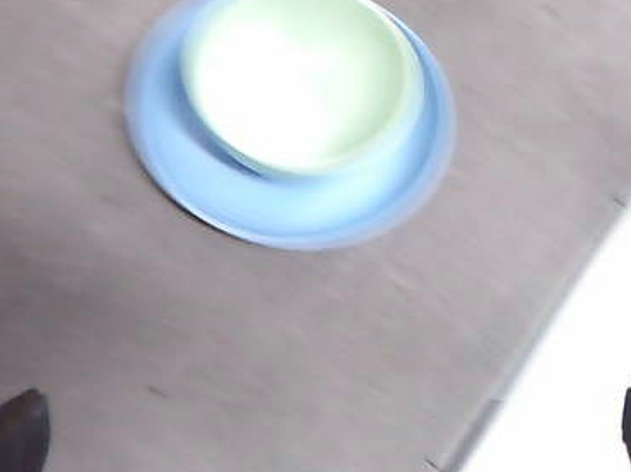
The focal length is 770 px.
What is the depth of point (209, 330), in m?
0.453
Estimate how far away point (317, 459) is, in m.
0.430
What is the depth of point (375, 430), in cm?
44.1
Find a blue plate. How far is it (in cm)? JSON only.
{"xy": [336, 211], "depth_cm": 48.9}
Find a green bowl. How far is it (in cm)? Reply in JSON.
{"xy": [301, 76], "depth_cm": 53.5}
